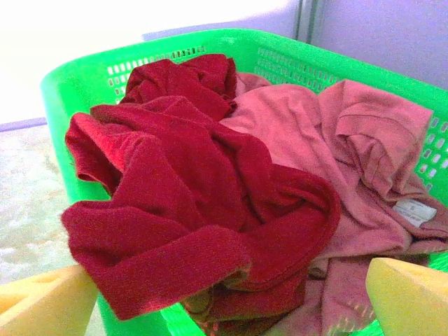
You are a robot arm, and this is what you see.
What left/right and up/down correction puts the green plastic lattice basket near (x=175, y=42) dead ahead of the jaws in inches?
left: 2.2 and up: 2.9
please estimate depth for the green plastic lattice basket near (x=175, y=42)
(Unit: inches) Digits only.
11.5
